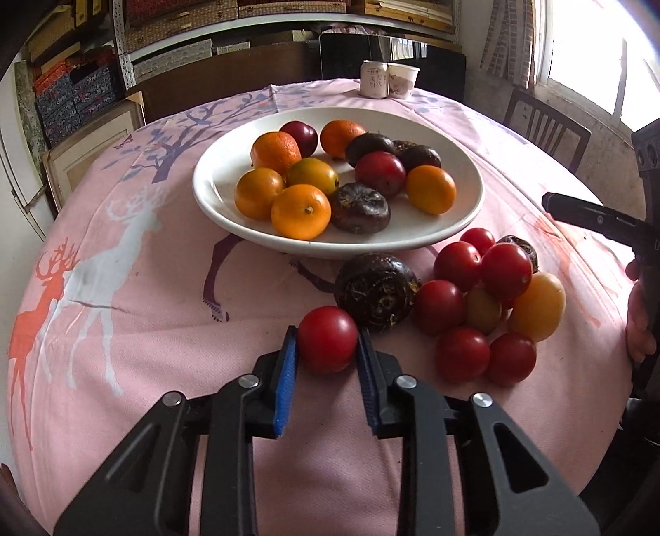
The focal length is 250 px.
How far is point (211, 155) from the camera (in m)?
0.20
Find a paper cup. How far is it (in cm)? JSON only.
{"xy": [402, 81], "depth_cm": 43.4}
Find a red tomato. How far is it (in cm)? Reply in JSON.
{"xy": [327, 337], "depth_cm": 10.4}
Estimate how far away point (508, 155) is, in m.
0.30
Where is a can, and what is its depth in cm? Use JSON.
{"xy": [373, 79], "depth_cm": 43.2}
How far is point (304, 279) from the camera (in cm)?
15.8
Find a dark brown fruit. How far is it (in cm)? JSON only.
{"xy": [375, 290], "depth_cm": 11.5}
